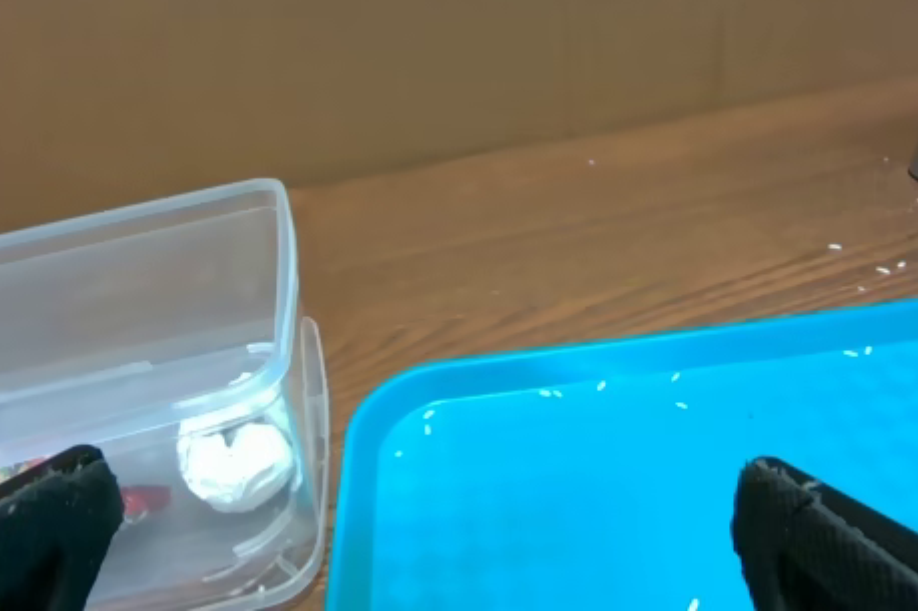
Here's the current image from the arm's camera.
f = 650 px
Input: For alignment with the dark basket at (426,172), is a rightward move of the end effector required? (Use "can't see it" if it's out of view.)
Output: can't see it
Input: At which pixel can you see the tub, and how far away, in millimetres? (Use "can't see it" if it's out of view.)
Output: (45,321), 382 mm
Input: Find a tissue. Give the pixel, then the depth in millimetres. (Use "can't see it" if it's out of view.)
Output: (235,461), 285 mm
